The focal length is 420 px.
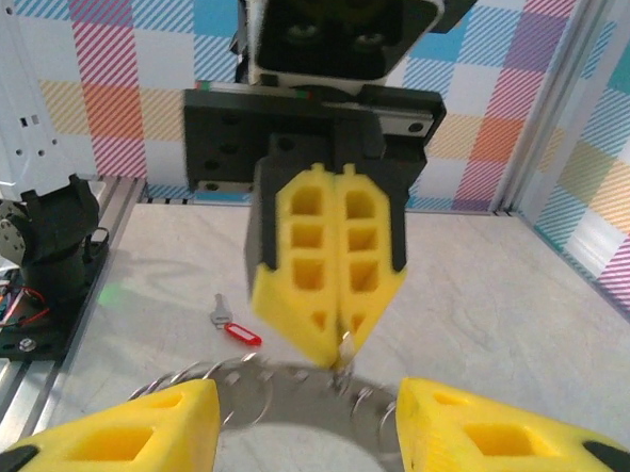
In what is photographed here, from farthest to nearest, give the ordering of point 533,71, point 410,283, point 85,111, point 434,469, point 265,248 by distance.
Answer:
1. point 533,71
2. point 85,111
3. point 410,283
4. point 265,248
5. point 434,469

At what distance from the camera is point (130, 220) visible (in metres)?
0.633

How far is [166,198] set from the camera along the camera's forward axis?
2.421 feet

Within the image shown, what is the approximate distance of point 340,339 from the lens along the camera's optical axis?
0.133 meters

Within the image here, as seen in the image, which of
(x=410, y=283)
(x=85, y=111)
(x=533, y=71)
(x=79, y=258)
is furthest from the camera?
(x=533, y=71)

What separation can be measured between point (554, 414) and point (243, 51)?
18.29 inches

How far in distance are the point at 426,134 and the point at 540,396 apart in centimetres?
40.8

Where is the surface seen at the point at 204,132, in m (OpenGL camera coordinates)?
(-0.039, 0.036, -0.145)

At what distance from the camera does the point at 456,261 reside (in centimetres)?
66.2

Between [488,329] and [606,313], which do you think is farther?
[606,313]

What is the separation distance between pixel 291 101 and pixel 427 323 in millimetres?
441

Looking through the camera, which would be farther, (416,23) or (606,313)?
(606,313)

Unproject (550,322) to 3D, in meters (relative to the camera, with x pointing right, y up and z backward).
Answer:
(0.317, -0.116, -0.569)

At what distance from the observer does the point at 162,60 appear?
25.37 inches

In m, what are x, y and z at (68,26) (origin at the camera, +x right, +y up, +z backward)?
(-0.359, 0.306, -0.598)

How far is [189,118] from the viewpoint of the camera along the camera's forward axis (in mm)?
140

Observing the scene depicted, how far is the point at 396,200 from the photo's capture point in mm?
146

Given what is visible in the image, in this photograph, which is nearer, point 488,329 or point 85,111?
point 488,329

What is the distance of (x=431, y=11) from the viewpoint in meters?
0.103

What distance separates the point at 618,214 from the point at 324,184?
0.699 metres

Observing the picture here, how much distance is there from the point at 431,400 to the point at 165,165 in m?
0.740

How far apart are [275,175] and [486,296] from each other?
1.759 feet

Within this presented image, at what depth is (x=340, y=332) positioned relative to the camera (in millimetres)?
134
